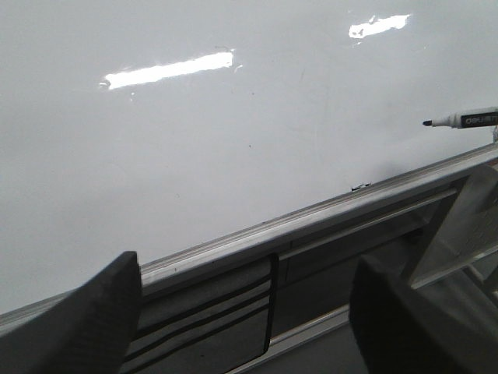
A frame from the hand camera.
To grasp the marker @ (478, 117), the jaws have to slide right.
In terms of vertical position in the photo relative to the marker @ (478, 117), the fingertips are further down.
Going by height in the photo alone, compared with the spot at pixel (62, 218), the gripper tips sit lower.
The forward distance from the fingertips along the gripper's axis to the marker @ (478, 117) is 20 centimetres.
